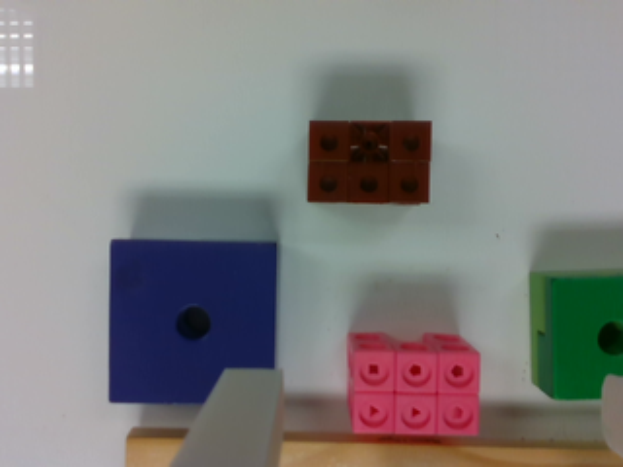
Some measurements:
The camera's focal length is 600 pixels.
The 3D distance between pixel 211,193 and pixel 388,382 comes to 0.131 m.
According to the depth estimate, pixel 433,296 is 0.316 m from the camera.
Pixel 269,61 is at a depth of 0.309 m.
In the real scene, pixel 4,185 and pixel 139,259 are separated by 0.089 m, point to point.
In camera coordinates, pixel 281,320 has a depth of 0.317 m.
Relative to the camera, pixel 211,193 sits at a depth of 0.313 m.
